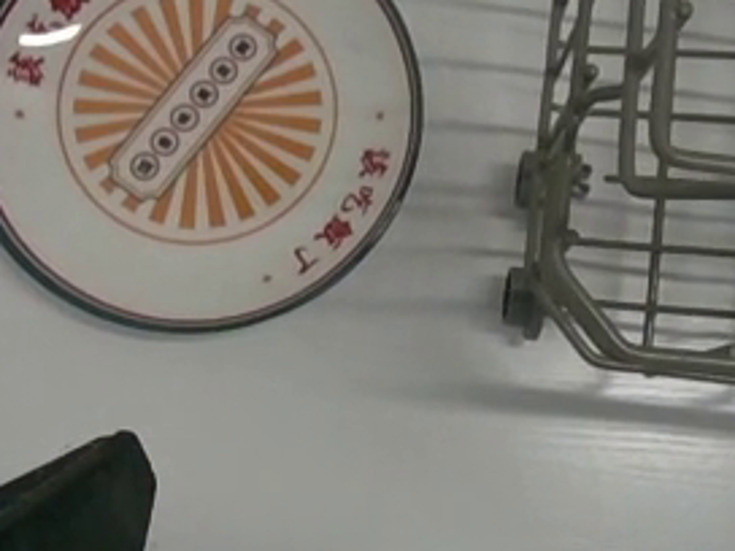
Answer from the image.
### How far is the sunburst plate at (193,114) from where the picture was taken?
About 490 millimetres from the camera.

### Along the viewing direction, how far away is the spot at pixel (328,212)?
Somewhere near 479 millimetres.

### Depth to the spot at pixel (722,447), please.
The camera is 465 millimetres from the spot at pixel (722,447).

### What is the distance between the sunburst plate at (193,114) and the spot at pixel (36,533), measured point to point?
I get 389 millimetres.

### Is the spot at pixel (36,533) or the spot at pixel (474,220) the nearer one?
The spot at pixel (36,533) is the nearer one.

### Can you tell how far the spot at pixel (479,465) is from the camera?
The depth is 468 millimetres.

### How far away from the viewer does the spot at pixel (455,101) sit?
Close to 497 millimetres.

